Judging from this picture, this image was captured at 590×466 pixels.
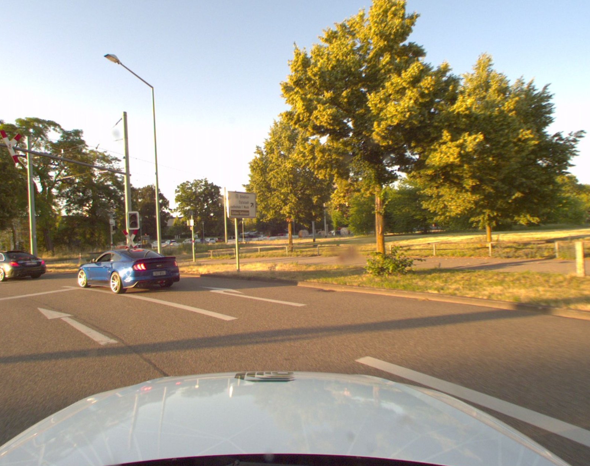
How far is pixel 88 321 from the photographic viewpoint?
664 centimetres

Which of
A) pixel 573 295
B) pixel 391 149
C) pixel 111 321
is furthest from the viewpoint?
pixel 391 149

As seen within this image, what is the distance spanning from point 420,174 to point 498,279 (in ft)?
13.0

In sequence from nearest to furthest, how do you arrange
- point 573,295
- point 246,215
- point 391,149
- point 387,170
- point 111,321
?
point 111,321, point 573,295, point 391,149, point 387,170, point 246,215

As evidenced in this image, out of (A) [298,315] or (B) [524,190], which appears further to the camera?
(B) [524,190]

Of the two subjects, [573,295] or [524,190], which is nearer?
[573,295]

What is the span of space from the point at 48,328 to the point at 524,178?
16.9 m

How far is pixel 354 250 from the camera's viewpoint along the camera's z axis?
23.3 meters

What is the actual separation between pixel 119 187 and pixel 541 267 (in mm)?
43413

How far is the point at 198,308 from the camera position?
7.70 meters

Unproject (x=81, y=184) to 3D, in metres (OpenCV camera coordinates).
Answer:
(-25.49, -5.71, 40.54)

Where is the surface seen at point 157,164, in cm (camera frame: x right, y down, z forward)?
(-728, -353, 1826)

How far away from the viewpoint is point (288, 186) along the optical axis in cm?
2407

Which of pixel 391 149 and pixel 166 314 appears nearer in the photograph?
pixel 166 314

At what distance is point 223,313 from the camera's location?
23.6ft

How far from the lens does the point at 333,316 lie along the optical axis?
671cm

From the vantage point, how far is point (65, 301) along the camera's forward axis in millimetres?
9087

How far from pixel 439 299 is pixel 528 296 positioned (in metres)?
1.64

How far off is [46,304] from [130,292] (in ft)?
7.07

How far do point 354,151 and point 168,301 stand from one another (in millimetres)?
8422

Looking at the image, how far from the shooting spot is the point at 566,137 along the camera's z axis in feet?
52.2

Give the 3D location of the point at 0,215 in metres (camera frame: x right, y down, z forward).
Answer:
(-21.50, -1.26, 24.20)

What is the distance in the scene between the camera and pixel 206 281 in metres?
12.9
